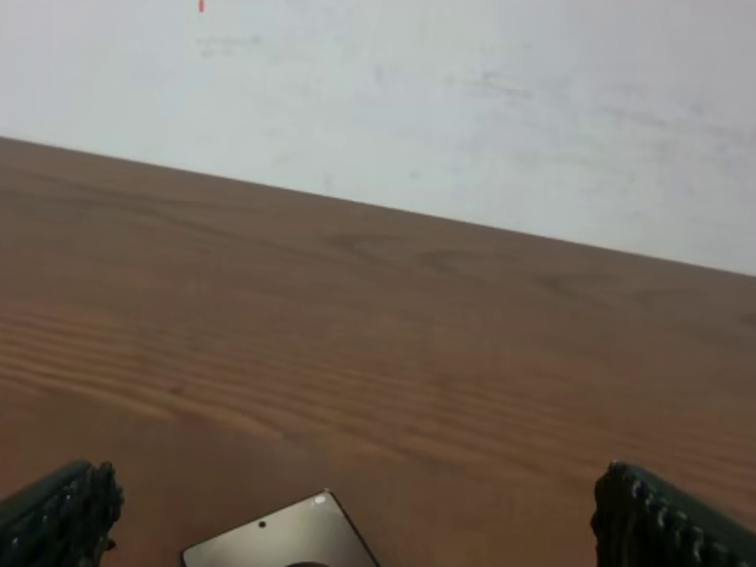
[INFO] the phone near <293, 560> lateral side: left
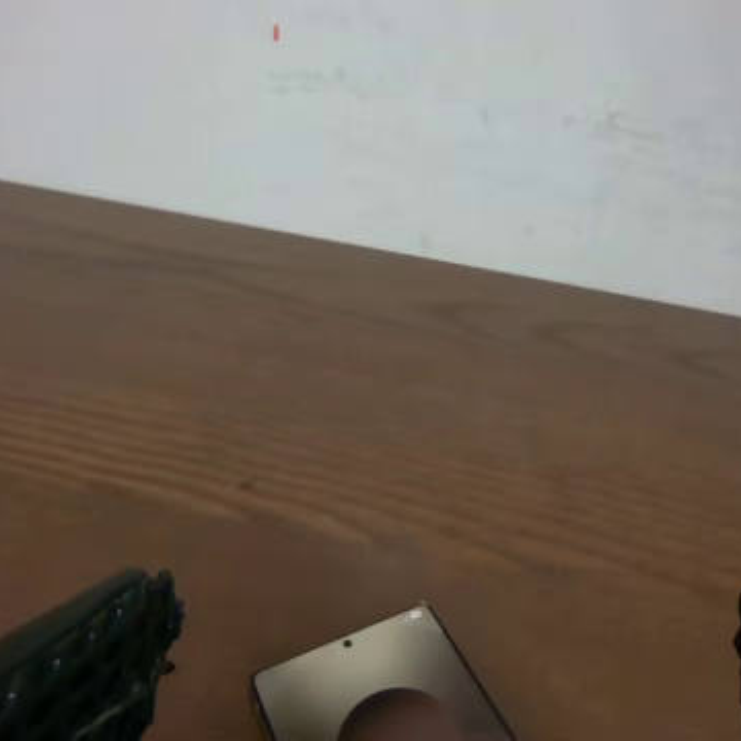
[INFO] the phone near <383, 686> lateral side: left
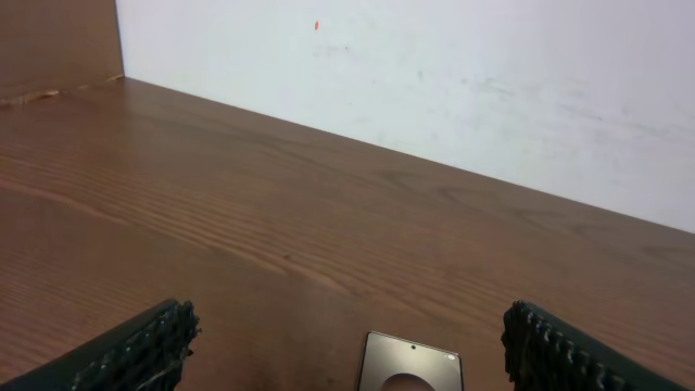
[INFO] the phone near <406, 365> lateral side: right
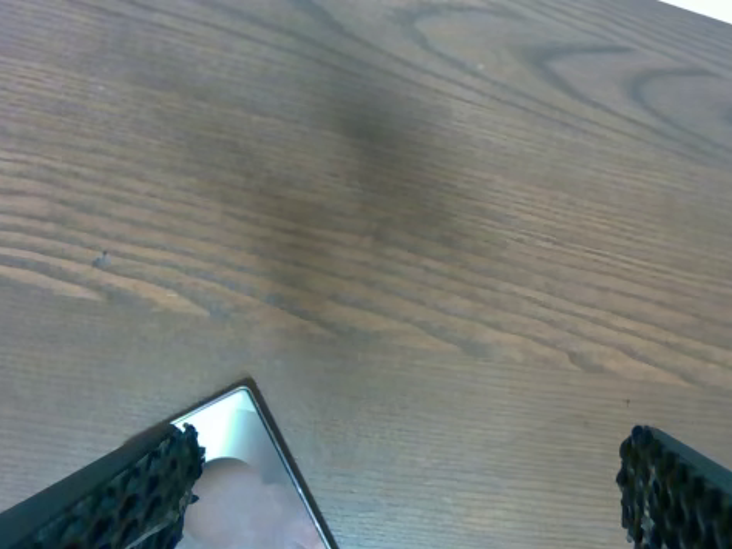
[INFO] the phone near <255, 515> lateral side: left
